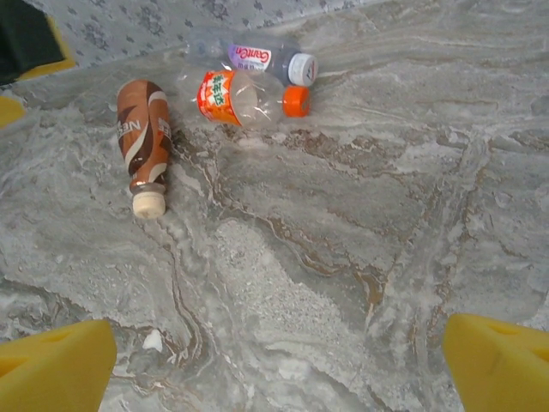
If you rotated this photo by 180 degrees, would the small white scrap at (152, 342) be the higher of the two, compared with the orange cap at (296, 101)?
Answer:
Yes.
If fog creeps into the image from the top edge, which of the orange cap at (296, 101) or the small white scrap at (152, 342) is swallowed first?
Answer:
The orange cap.
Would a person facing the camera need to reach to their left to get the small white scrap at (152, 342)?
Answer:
No.
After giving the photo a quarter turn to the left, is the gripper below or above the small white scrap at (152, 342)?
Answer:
Above.
